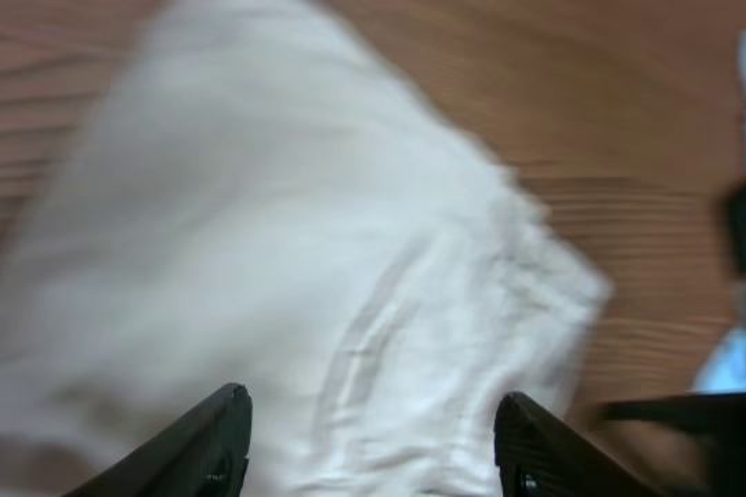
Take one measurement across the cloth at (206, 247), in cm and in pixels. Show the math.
Physical size ≈ 35.2 cm
Edges: (9, 247), (573, 249)
Size in pixels = √((573 - 9)² + (249 - 247)²) = 564 px
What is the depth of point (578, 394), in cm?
35.8
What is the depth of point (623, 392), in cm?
38.4
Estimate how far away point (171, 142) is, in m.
0.22
